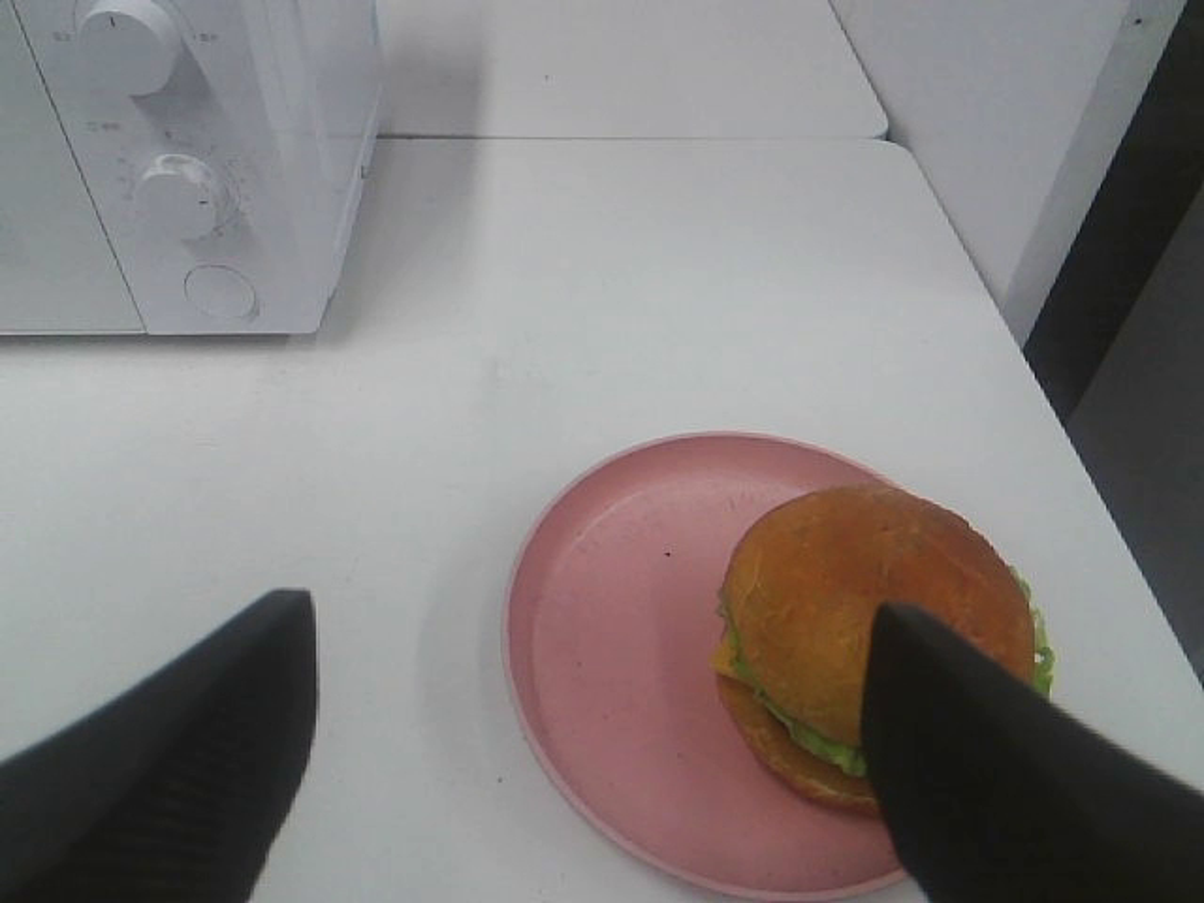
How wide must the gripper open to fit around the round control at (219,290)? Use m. 0.035
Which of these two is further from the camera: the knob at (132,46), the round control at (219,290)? round control
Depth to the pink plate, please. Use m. 0.402
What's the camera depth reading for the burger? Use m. 0.313
